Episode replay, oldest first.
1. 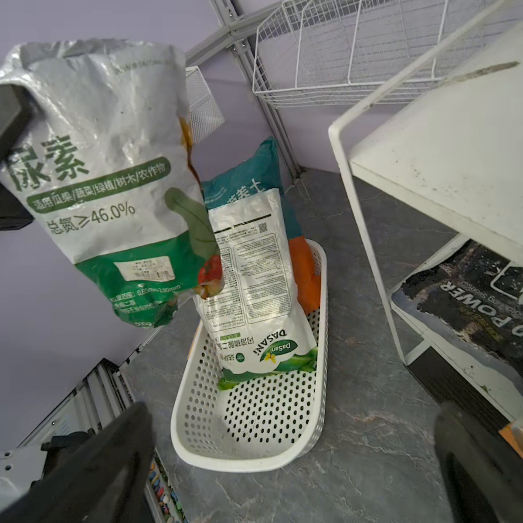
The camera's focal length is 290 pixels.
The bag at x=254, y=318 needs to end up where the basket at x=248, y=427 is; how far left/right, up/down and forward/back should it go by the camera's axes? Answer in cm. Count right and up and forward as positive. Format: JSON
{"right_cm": -1.0, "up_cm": -16.5, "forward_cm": 0.7}
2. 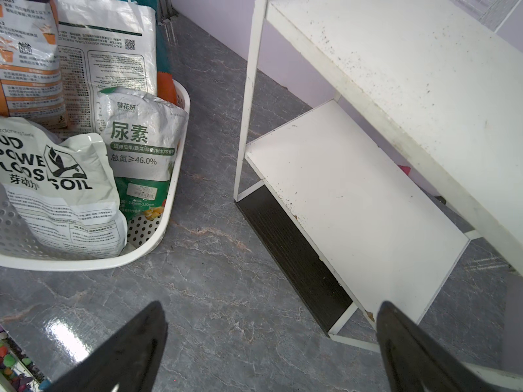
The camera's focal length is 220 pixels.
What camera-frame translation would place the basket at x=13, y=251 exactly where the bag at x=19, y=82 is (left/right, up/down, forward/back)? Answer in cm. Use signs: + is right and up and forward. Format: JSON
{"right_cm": 5.4, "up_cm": 19.3, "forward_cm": -4.0}
